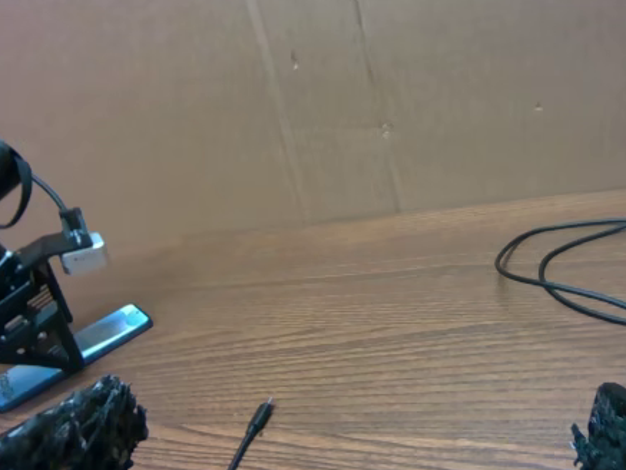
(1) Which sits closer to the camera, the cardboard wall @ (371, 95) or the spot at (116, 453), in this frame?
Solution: spot at (116, 453)
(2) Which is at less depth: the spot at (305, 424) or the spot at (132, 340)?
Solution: spot at (305, 424)
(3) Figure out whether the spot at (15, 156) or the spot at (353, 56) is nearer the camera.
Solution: spot at (15, 156)
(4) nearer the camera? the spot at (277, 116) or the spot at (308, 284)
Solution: spot at (308, 284)
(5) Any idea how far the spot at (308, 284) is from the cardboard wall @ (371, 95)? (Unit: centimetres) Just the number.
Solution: 25.4
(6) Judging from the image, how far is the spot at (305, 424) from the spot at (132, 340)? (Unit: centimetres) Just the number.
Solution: 27.2
